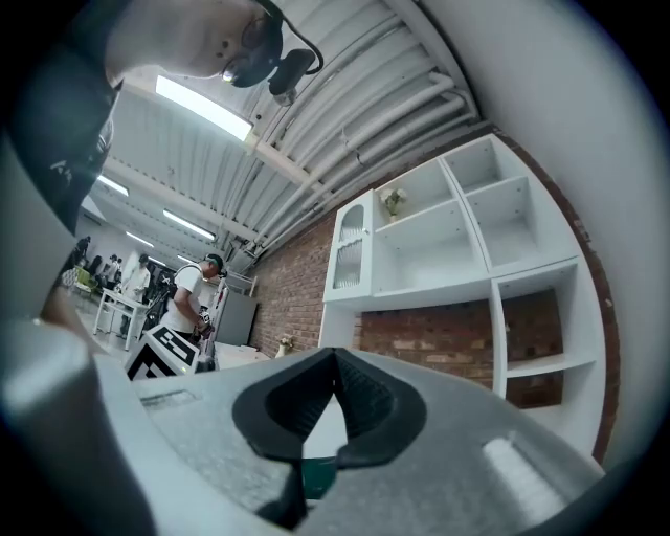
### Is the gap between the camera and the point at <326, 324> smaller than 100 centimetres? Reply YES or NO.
YES

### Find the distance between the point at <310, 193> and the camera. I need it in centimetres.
Looks like 187.2 centimetres.

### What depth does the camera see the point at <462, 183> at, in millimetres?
I'd say 668 millimetres.

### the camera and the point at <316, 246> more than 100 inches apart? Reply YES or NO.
NO

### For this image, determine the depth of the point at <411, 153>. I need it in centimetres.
The point at <411, 153> sits about 114.6 centimetres away.

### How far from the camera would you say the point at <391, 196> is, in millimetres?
Roughly 778 millimetres.

